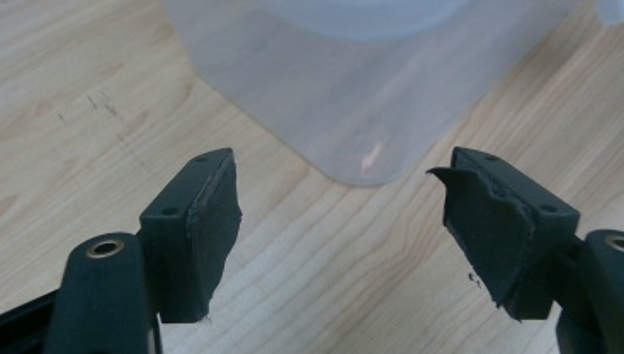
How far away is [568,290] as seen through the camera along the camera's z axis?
0.233 feet

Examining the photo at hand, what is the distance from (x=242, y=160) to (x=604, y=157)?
0.616 feet

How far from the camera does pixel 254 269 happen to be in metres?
0.169

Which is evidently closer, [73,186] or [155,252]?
[155,252]

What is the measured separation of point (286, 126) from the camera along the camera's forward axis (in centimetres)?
19.3

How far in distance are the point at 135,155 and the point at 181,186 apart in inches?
5.94

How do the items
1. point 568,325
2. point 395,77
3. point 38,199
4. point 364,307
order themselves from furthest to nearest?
point 38,199 > point 364,307 > point 395,77 > point 568,325

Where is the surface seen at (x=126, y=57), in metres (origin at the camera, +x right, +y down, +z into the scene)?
(-0.134, -0.087, 0.270)

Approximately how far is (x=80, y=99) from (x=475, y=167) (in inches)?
9.98

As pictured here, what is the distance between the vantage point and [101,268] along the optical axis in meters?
0.063

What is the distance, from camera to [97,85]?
0.837 feet

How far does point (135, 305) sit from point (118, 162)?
181mm

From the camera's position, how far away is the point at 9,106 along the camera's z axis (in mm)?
251

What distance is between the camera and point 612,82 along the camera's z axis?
8.28 inches

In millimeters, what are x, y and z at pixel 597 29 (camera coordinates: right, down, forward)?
(185, -95, 236)

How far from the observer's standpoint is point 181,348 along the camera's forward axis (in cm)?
15.3

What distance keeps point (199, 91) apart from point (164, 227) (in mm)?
187

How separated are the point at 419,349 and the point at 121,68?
0.258 m

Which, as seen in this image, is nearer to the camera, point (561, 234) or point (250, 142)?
point (561, 234)

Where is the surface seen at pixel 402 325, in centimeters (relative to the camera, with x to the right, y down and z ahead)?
(3.7, 6.1, 14.9)

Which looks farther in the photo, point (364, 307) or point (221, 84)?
point (221, 84)

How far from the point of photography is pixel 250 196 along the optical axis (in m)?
0.191

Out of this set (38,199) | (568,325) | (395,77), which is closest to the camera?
(568,325)
